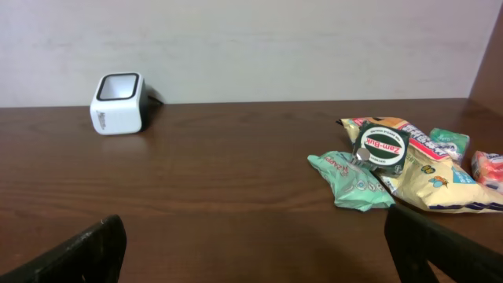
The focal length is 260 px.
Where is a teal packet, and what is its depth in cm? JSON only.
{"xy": [360, 193], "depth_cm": 30.7}
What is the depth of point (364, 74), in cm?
59.3
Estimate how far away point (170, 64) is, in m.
0.57
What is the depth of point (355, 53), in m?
0.57
